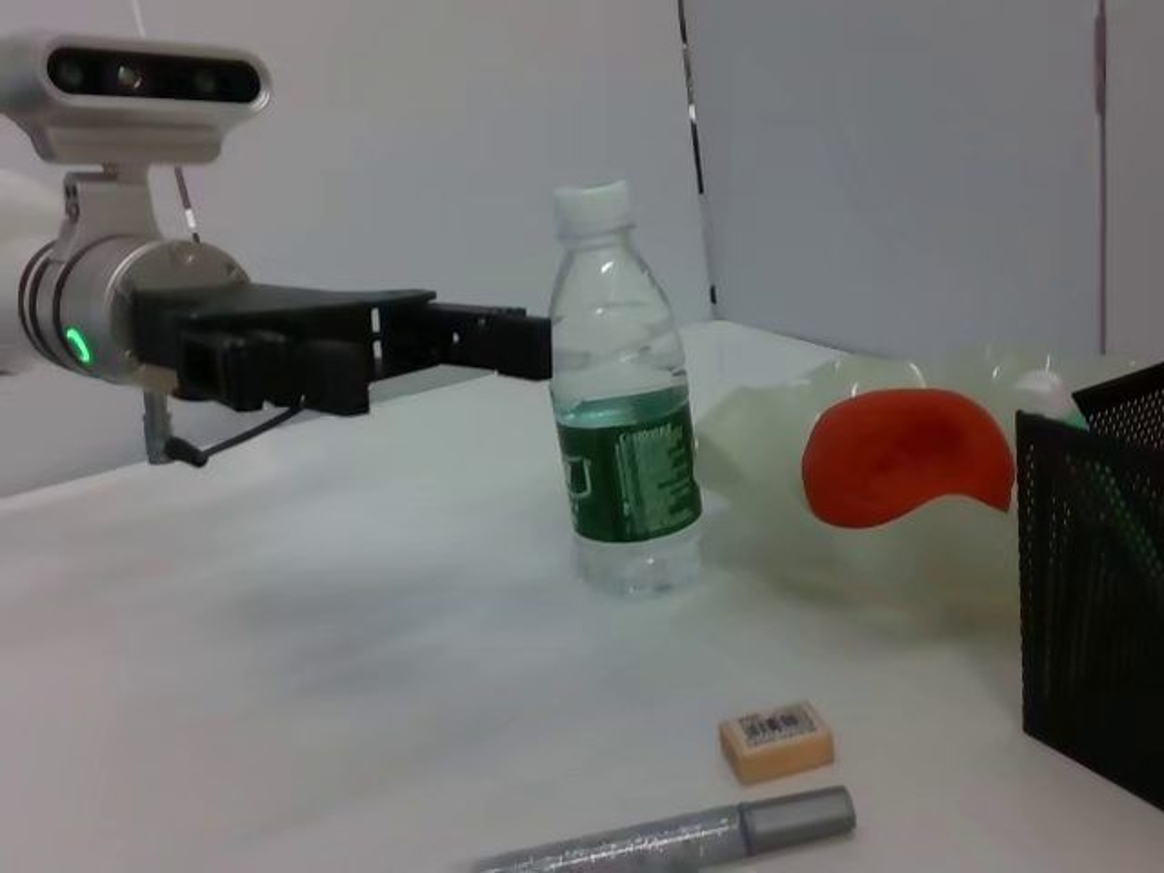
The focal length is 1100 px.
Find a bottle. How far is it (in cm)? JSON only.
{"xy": [628, 428], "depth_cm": 45.8}
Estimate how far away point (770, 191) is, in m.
0.852
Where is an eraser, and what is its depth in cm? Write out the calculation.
Pixel: (777, 739)
Edge pixels: (725, 755), (829, 731)
Size in pixels = sqrt((829 - 725)^2 + (755 - 731)^2) = 107 px
Actual size: about 3.5 cm
Depth = focal length * actual size / size in pixels = 1100 * 3.5 / 107 = 36.0 cm
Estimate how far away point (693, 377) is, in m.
0.814
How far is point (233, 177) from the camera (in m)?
0.804
